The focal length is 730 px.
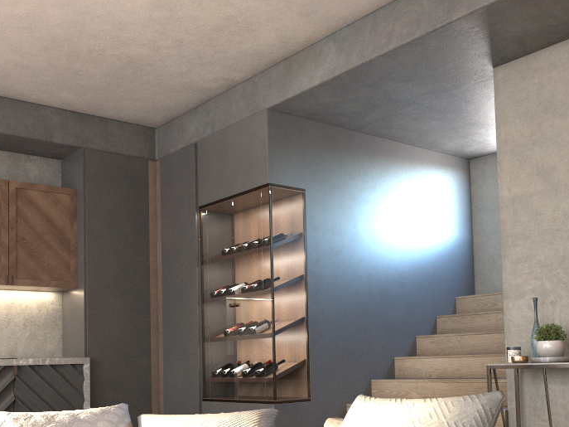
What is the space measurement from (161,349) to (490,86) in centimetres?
356

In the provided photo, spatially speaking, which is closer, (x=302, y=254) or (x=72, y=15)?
(x=72, y=15)

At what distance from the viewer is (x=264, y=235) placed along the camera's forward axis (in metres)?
5.52

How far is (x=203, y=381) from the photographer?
601 centimetres

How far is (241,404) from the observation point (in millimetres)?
5520

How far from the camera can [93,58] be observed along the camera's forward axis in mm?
5501

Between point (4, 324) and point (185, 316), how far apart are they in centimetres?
154

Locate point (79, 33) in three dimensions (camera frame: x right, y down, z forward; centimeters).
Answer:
(-133, -116, 511)

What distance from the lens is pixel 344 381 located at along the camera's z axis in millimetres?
5644

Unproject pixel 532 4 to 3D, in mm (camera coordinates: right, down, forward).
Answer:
(1342, -1121, 4066)

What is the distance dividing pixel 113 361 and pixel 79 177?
161cm

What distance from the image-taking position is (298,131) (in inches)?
228

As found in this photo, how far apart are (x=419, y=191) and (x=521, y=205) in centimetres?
198

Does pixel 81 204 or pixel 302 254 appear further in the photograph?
pixel 81 204

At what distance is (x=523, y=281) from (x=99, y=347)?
362 cm

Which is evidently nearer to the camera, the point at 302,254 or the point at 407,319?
the point at 302,254

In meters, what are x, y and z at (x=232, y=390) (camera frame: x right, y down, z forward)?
(-0.41, 1.38, 5.66)

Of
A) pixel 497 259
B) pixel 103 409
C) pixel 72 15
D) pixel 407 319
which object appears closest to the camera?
pixel 103 409

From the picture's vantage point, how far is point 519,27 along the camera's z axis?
14.2 ft

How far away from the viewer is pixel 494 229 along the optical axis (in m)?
6.74

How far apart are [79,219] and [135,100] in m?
1.13

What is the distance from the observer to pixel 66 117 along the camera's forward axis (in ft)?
21.4

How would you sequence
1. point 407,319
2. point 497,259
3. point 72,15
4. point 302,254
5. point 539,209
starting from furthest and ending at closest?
point 497,259
point 407,319
point 302,254
point 72,15
point 539,209
